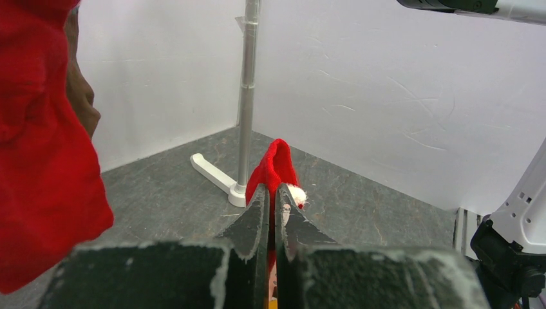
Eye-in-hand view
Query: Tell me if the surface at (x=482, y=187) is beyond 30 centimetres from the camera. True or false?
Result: true
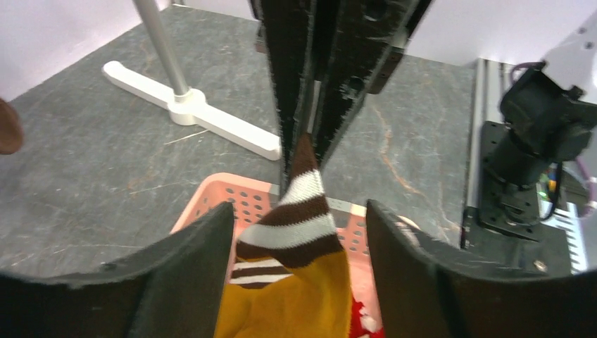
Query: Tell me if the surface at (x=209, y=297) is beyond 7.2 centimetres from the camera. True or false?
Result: true
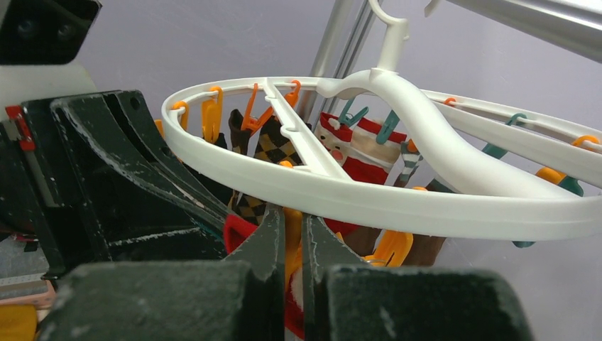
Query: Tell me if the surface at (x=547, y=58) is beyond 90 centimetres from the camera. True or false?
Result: false
